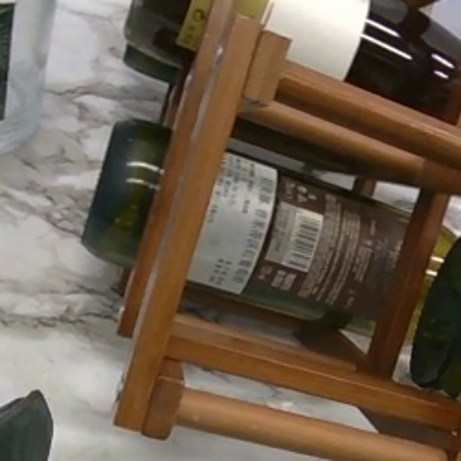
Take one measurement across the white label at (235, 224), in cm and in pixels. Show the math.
Actual size ≈ 6.5 cm
Endpoints: (217, 289), (254, 162)
Size in the image = √((254 - 217)² + (289 - 162)²) = 132 px
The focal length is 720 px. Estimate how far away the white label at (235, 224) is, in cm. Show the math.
Distance = focal length × actual size / size in the image = 720 × 6.5 / 132 = 35.5 cm
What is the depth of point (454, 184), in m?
0.257
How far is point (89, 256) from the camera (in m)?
0.432
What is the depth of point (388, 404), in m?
0.256
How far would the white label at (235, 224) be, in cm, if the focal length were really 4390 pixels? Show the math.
Distance = focal length × actual size / size in the image = 4390 × 6.5 / 132 = 216.2 cm
